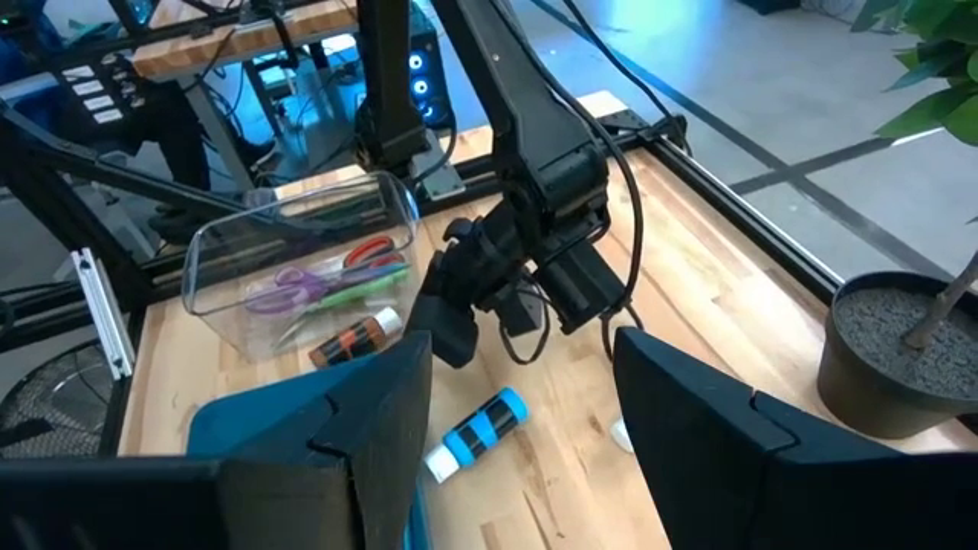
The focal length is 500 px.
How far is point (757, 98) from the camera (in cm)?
237.5
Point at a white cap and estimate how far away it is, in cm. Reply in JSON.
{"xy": [443, 465], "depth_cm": 42.0}
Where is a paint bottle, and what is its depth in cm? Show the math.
Pixel: (500, 414)
Opposite edges: (431, 471), (520, 398)
Size in the image = √((520 − 431)² + (471 − 398)²) = 115 px
Real size ≈ 9.8 cm
Distance = focal length × real size / size in the image = 500 × 9.8 / 115 = 42.6 cm
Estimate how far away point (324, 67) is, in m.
2.568
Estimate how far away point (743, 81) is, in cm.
251.0
